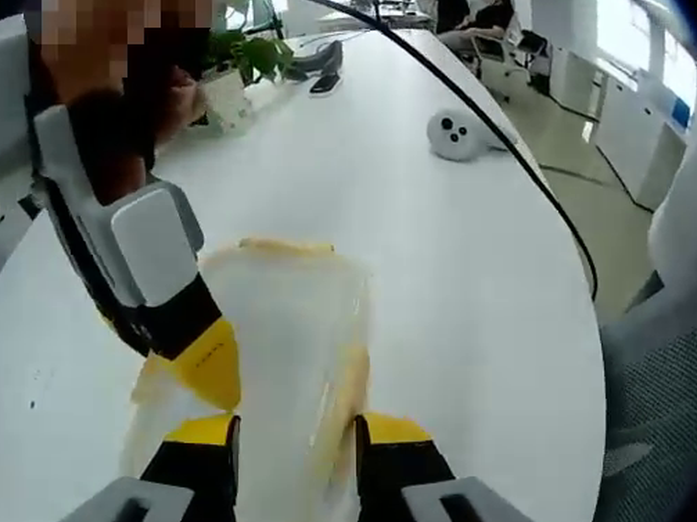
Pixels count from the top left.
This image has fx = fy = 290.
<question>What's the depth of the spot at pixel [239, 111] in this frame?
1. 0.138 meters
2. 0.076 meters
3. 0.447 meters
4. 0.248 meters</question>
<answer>3. 0.447 meters</answer>
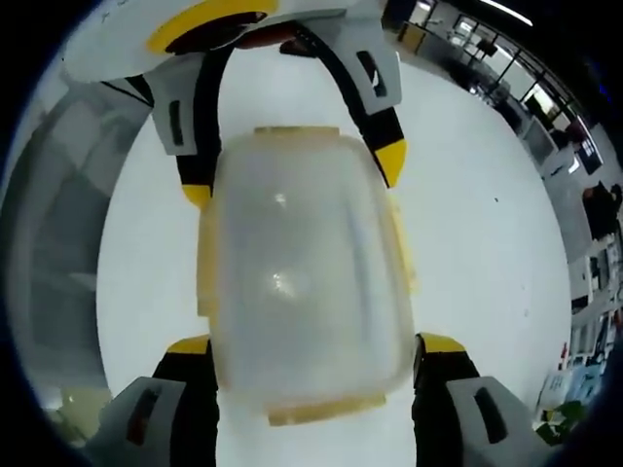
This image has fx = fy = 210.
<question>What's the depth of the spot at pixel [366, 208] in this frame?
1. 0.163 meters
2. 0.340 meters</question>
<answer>1. 0.163 meters</answer>
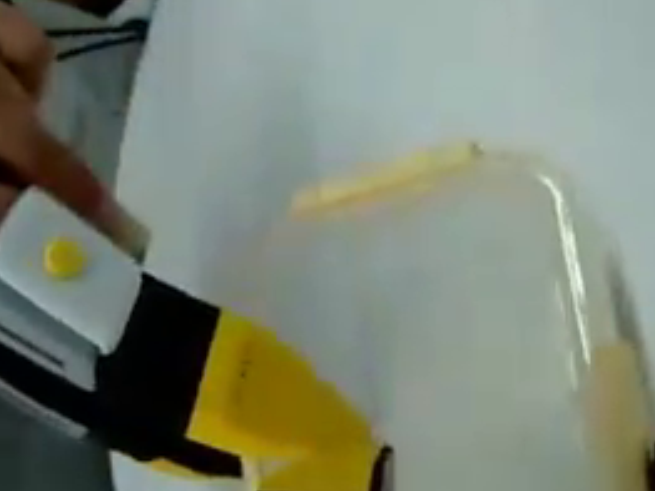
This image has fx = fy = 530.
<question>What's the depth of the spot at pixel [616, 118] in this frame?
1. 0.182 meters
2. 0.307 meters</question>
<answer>1. 0.182 meters</answer>
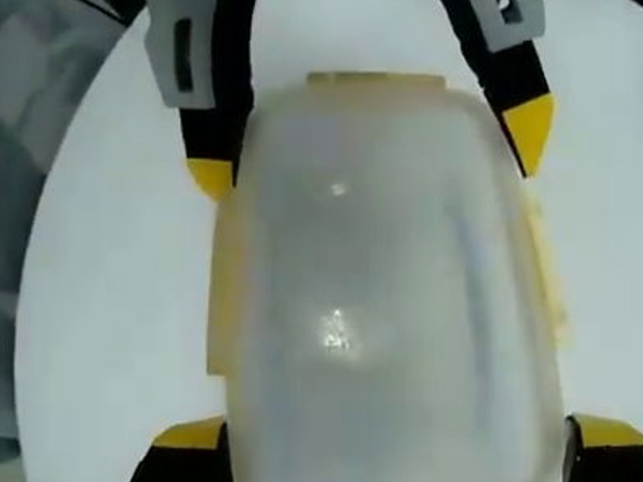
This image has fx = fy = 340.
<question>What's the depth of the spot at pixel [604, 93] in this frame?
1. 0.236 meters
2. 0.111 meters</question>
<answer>1. 0.236 meters</answer>
